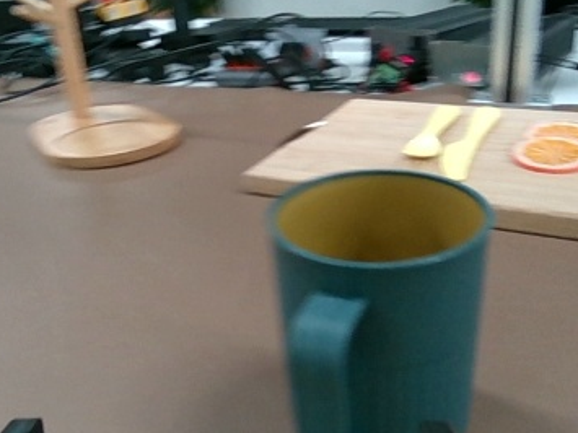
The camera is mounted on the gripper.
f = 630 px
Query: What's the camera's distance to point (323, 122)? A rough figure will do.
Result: 24 in
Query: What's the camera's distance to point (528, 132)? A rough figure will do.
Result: 21 in
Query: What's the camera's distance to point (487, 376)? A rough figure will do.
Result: 12 in
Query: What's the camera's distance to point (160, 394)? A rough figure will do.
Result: 12 in
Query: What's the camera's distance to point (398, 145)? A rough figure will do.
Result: 21 in
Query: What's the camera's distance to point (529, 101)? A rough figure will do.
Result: 26 in
